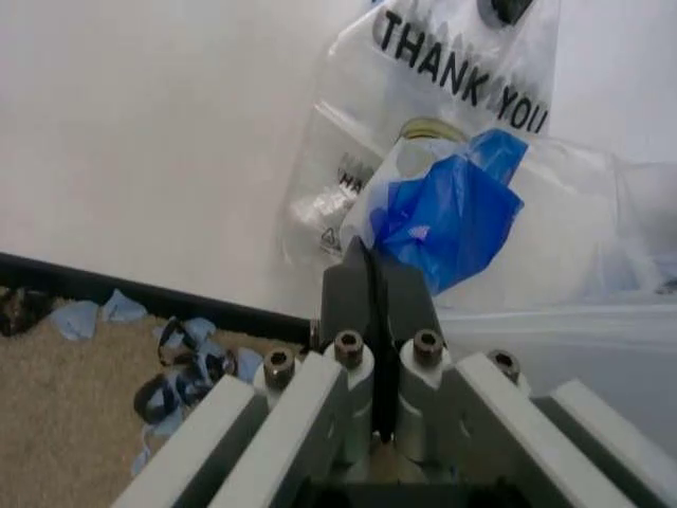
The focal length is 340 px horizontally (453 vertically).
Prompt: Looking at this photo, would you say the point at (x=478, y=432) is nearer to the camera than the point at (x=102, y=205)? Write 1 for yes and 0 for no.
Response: 1

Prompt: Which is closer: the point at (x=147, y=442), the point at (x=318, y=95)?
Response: point at (x=318, y=95)

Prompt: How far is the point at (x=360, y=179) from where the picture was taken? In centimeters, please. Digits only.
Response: 43

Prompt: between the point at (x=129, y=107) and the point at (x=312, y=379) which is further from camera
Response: point at (x=129, y=107)

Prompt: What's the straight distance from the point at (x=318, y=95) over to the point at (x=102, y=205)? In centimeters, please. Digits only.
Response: 32

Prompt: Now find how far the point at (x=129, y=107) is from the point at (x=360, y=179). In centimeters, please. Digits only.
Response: 28

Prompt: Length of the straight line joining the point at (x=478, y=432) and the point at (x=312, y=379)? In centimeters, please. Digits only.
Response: 3

